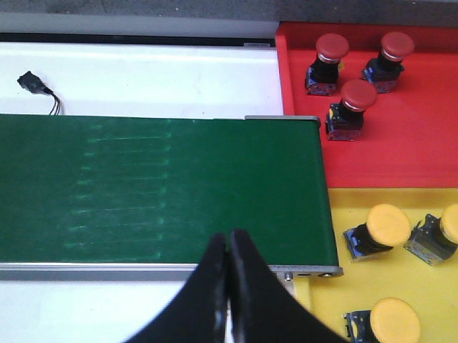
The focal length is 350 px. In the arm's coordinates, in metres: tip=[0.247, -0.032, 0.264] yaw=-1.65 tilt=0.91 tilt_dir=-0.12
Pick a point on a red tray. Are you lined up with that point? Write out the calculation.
Red tray: at (406, 148)
Spot straight below the gripper: (224, 328)
Gap right in the picture ≈ 0.225 m
Gap up in the picture ≈ 0.203 m
Picture right, in the arm's axes = (cos(yaw), sin(yaw)) = (cos(-1.65), sin(-1.65)) = (-0.079, -0.997)
Picture up, in the arm's axes = (-sin(yaw), cos(yaw)) = (0.997, -0.079)
Move = gap right · picture right + gap up · picture up = 0.225 · (-0.079, -0.997) + 0.203 · (0.997, -0.079) = (0.185, -0.240) m
Target = tip + move = (0.247, -0.032) + (0.185, -0.240) = (0.432, -0.272) m
Length of the move = √(0.185² + (-0.240)²) = 0.303 m
Lined up (within 0.02 m)? 0.303 ≥ 0.02, so no
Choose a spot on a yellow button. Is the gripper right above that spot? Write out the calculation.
Yellow button: at (395, 321)
Spot straight below the gripper: (224, 328)
Gap right in the picture ≈ 0.130 m
Gap up in the picture ≈ 0.002 m
Picture right, in the arm's axes = (cos(yaw), sin(yaw)) = (cos(-1.65), sin(-1.65)) = (-0.079, -0.997)
Picture up, in the arm's axes = (-sin(yaw), cos(yaw)) = (0.997, -0.079)
Move = gap right · picture right + gap up · picture up = 0.130 · (-0.079, -0.997) + 0.002 · (0.997, -0.079) = (-0.008, -0.130) m
Target = tip + move = (0.247, -0.032) + (-0.008, -0.130) = (0.239, -0.162) m
Length of the move = √((-0.008)² + (-0.130)²) = 0.130 m
Lined up (within 0.02 m)? 0.130 ≥ 0.02, so no
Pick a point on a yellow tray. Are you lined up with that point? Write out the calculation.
Yellow tray: at (398, 274)
Spot straight below the gripper: (224, 328)
Gap right in the picture ≈ 0.178 m
Gap up in the picture ≈ 0.055 m
Picture right, in the arm's axes = (cos(yaw), sin(yaw)) = (cos(-1.65), sin(-1.65)) = (-0.079, -0.997)
Picture up, in the arm's axes = (-sin(yaw), cos(yaw)) = (0.997, -0.079)
Move = gap right · picture right + gap up · picture up = 0.178 · (-0.079, -0.997) + 0.055 · (0.997, -0.079) = (0.041, -0.182) m
Target = tip + move = (0.247, -0.032) + (0.041, -0.182) = (0.288, -0.214) m
Length of the move = √(0.041² + (-0.182)²) = 0.187 m
Lined up (within 0.02 m)? 0.187 ≥ 0.02, so no
